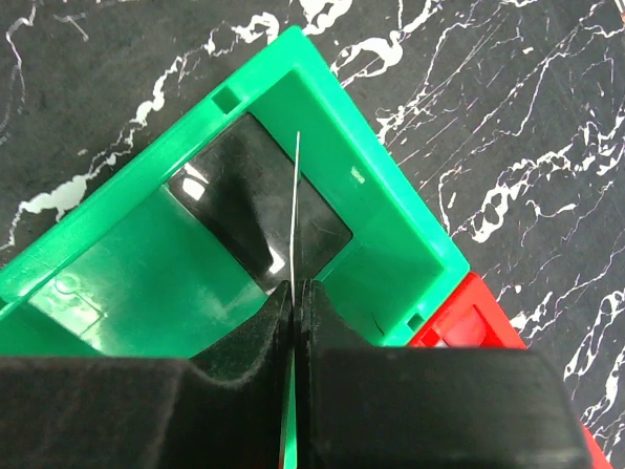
pixel x=191, y=382 or pixel x=257, y=46 farther away:
Pixel x=257, y=46
pixel x=146, y=162 or pixel x=73, y=160 farther away:
Pixel x=73, y=160
pixel x=333, y=262 or pixel x=382, y=322 farther away:
Pixel x=333, y=262
pixel x=501, y=146 camera distance:
0.271 m
Distance (pixel x=333, y=262, pixel x=257, y=46):
0.120 m
distance from pixel x=501, y=146 to pixel x=382, y=322:
0.166 m
